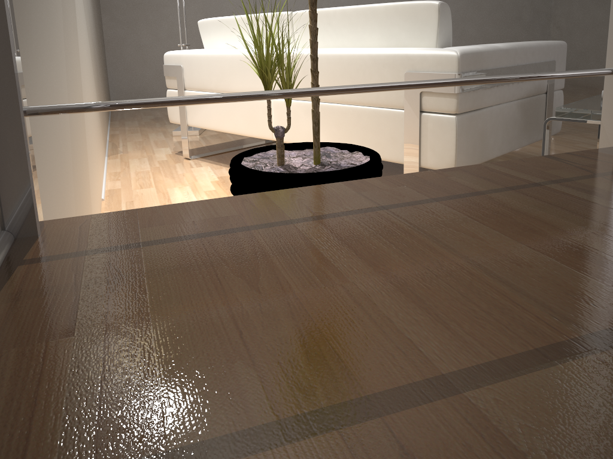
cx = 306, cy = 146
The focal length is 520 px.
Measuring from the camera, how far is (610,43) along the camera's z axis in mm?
721

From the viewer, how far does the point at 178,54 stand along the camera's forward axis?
272 cm

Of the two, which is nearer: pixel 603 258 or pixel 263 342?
pixel 263 342

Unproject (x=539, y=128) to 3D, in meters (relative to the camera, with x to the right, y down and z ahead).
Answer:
(0.93, -0.07, 2.10)

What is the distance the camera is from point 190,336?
32 centimetres

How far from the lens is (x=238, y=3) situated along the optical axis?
19.5 ft

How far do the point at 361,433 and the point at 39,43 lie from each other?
32.4 inches

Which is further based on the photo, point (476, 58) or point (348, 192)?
point (476, 58)

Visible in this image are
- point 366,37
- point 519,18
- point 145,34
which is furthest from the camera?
point 519,18

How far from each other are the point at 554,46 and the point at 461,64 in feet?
2.39

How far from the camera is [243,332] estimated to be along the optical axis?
0.32 meters

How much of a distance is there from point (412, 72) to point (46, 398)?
1574 mm

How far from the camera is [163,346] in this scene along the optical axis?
12.2 inches

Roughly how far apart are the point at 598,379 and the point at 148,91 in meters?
5.90

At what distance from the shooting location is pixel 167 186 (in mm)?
2307

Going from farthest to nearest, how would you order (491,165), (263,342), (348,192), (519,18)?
1. (519,18)
2. (491,165)
3. (348,192)
4. (263,342)

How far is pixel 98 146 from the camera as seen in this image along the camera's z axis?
229cm

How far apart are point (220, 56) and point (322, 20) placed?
0.57m

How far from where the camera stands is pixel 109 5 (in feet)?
18.1

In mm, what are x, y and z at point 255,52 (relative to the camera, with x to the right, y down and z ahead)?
(-118, -218, 1226)

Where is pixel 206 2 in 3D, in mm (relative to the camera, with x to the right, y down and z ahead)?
(-1110, -1602, 5835)

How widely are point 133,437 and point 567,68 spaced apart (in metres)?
8.06
